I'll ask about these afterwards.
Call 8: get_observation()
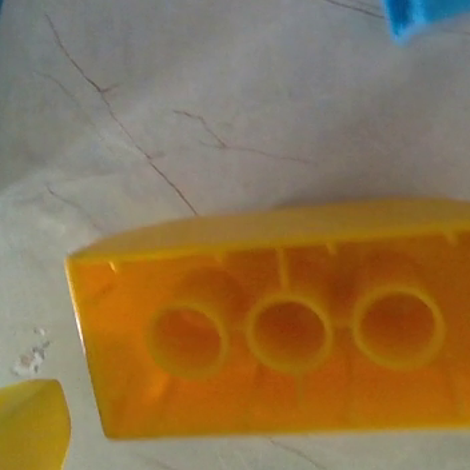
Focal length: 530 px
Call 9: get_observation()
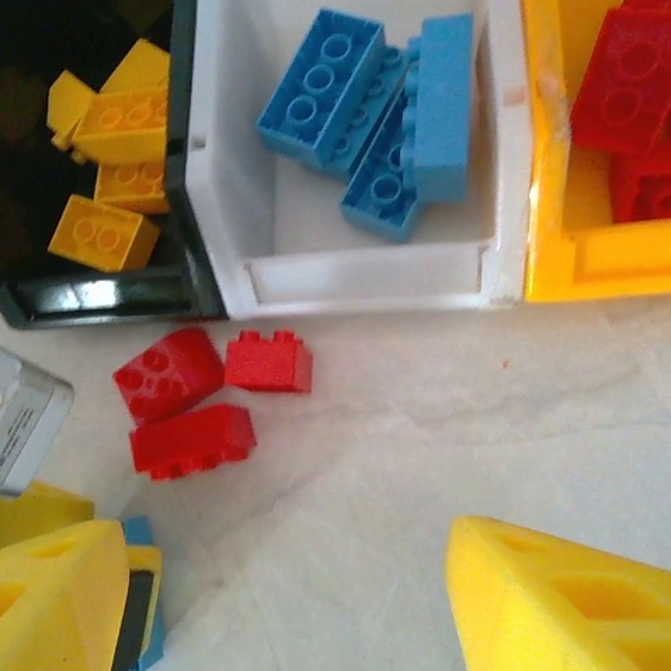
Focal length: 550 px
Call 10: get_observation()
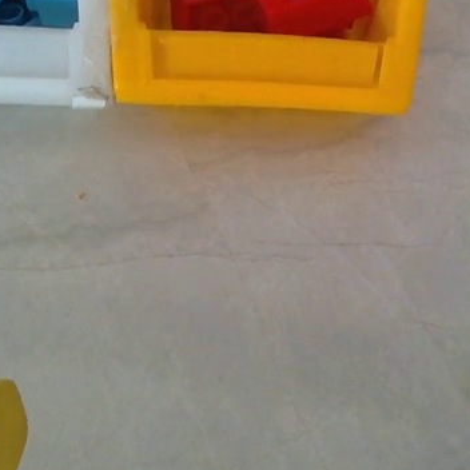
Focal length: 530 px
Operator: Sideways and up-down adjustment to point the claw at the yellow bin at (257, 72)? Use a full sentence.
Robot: The alignment correction needed for the yellow bin at (257, 72) in the gripper's own frame is 0.4in left and 1.1in up.
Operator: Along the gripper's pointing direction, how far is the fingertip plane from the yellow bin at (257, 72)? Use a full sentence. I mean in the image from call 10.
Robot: The remaining forward travel before the fingers are even with the yellow bin at (257, 72) is 5.5in.
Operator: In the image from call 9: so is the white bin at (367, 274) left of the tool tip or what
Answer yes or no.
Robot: No.
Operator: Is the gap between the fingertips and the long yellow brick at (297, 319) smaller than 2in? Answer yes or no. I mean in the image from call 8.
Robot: Yes.
